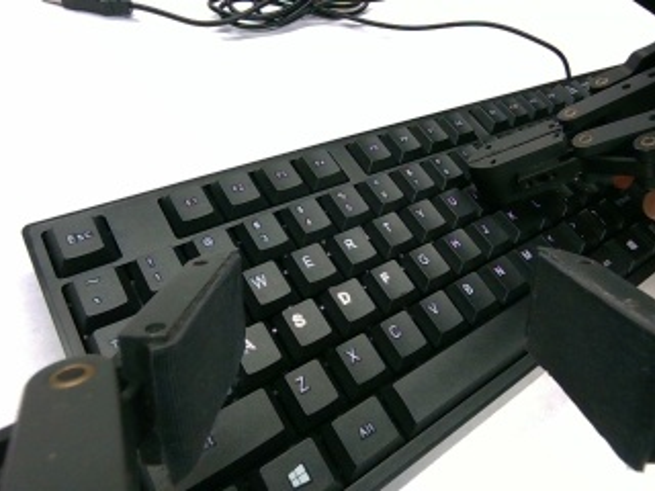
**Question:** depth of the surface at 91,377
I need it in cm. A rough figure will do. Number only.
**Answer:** 7

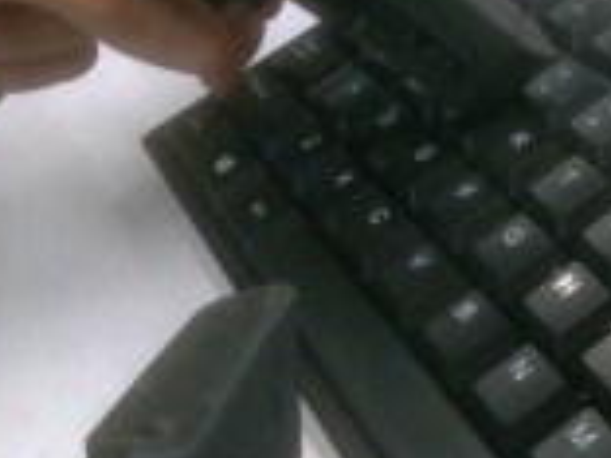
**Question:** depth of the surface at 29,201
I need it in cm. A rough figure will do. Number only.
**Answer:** 29

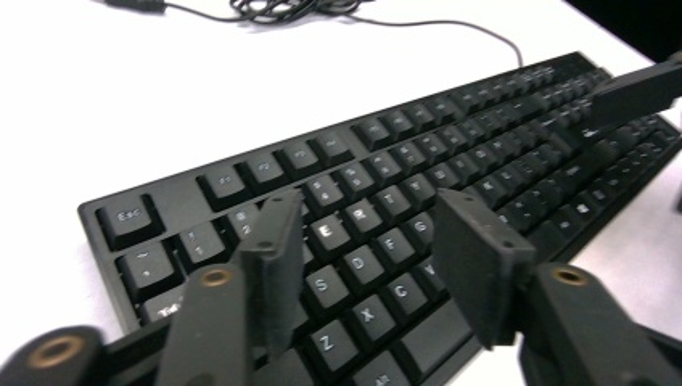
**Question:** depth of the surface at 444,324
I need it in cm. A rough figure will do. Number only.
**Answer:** 14

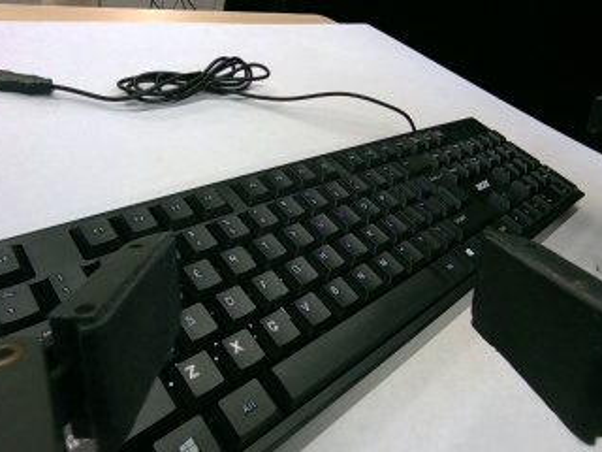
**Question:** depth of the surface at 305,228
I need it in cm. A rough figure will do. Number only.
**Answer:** 22

